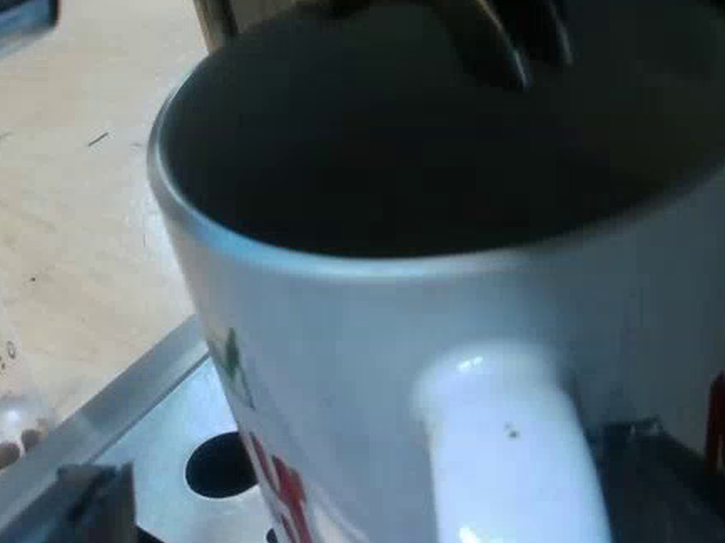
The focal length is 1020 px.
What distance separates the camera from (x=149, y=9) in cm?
58.1

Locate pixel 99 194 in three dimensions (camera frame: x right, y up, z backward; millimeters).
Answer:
(-110, 32, -427)

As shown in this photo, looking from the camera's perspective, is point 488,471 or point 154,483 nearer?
point 488,471

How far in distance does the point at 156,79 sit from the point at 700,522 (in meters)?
0.448

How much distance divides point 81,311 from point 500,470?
11.33 inches

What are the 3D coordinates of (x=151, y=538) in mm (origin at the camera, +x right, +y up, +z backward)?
(-43, -54, -205)

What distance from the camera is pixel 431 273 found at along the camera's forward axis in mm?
107

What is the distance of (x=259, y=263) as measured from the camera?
0.113 meters

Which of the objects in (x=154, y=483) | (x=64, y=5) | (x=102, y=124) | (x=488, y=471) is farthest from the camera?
(x=64, y=5)

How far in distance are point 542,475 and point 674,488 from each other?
13 mm

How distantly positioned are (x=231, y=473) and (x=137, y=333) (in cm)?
14.3

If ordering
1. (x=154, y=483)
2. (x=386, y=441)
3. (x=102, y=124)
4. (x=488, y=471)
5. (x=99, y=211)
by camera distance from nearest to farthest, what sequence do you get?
(x=488, y=471) → (x=386, y=441) → (x=154, y=483) → (x=99, y=211) → (x=102, y=124)

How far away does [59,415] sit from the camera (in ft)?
1.061

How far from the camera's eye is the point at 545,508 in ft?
0.318

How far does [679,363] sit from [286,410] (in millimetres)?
49

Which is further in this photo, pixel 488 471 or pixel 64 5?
pixel 64 5

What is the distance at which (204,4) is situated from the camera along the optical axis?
0.209 metres

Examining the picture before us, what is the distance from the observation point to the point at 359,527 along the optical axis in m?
0.138

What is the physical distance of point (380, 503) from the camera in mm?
131

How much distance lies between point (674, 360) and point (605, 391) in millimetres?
10

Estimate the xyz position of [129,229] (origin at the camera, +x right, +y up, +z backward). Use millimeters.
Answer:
(-92, 16, -402)

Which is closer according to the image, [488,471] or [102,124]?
[488,471]

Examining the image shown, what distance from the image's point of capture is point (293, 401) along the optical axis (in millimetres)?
127
